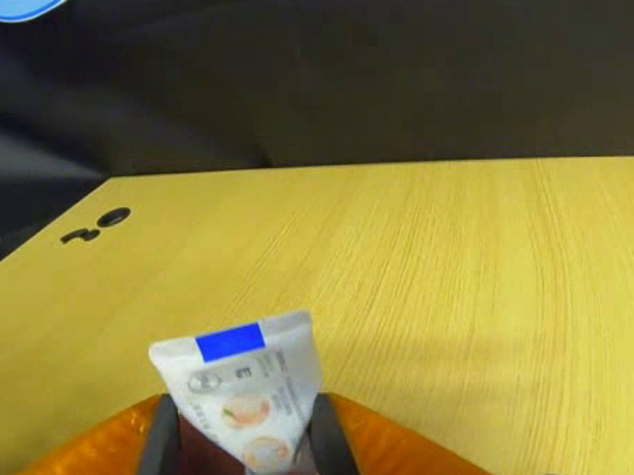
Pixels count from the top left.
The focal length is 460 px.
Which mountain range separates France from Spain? The Pyrenees
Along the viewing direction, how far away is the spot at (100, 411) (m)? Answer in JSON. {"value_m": 0.296}
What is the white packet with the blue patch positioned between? The gripper's fingers
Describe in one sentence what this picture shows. A gripper with orange fingers holds a white printed packet with a blue patch over a yellowish wood-grain table, with a black backdrop behind.
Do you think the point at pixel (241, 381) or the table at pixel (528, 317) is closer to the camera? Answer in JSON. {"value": "point at pixel (241, 381)"}
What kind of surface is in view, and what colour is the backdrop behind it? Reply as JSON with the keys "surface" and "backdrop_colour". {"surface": "wood-grain tabletop", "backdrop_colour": "black"}
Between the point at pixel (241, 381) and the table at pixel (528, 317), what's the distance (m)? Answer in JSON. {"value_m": 0.239}
